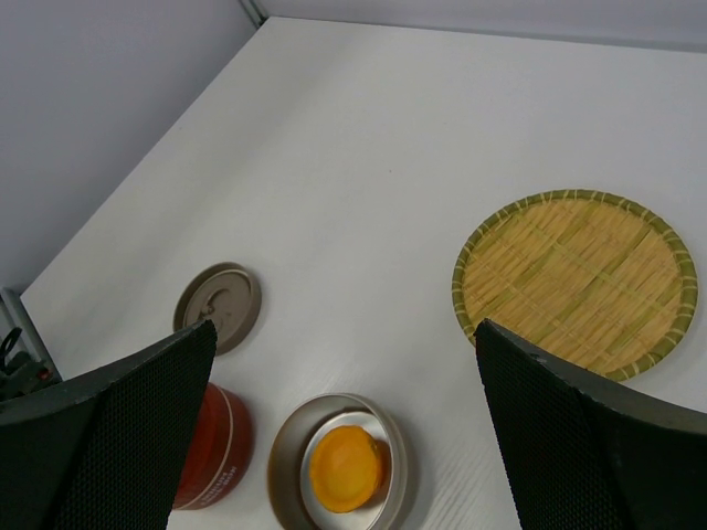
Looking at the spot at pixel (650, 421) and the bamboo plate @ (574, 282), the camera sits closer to the spot at pixel (650, 421).
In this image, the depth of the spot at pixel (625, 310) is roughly 32.6 centimetres.
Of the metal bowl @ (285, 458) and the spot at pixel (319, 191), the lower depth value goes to the metal bowl @ (285, 458).
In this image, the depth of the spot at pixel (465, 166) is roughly 47.2 centimetres.
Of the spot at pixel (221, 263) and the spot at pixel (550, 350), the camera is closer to the spot at pixel (550, 350).
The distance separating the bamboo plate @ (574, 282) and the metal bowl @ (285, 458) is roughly 28.4 centimetres.
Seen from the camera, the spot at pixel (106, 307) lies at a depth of 62.4 centimetres.
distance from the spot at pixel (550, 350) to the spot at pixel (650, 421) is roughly 29.0 centimetres
